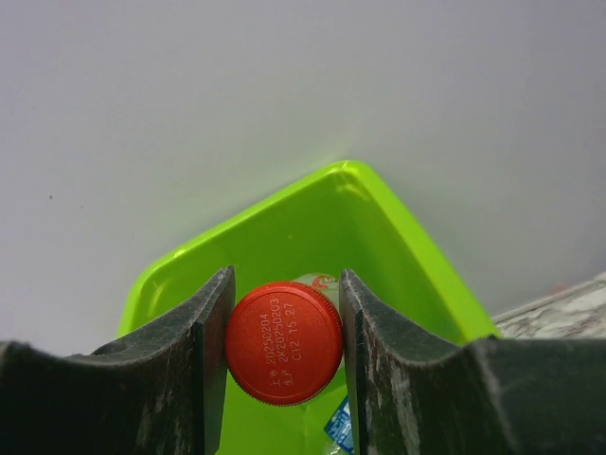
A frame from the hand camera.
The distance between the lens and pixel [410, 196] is 446 millimeters.
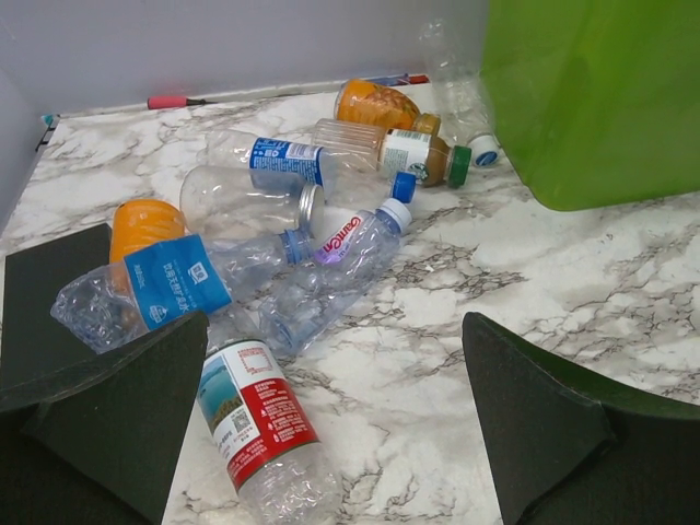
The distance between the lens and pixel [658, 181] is 425 millimeters.
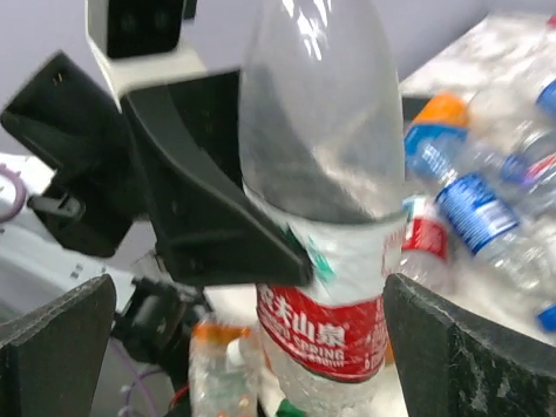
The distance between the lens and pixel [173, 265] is 227 millimeters.
